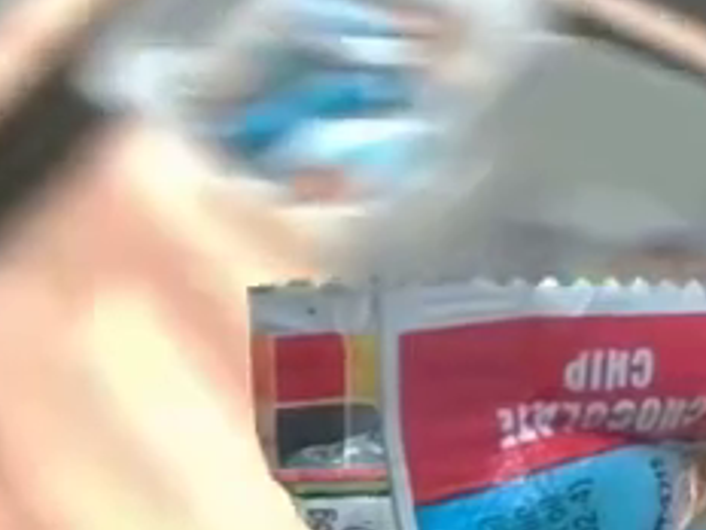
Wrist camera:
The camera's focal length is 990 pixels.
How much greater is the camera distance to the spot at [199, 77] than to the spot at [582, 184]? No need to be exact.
approximately 74 millimeters
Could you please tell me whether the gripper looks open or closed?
It's hard to tell.
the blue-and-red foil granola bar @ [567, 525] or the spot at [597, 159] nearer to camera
the blue-and-red foil granola bar @ [567, 525]
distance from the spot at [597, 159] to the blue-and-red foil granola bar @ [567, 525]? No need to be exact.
approximately 376 millimeters
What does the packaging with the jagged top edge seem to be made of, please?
It seems to be made of thin, shiny plastic or foil.
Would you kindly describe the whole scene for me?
A red, white and blue snack wrapper with upside-down lettering and a jagged edge is at the lower right. A large, blurry pinkish-beige shape fills the left side, and a blurred patch of blue and white is near the top. The background at the right is a plain grey surface, and much of the picture is out of focus.
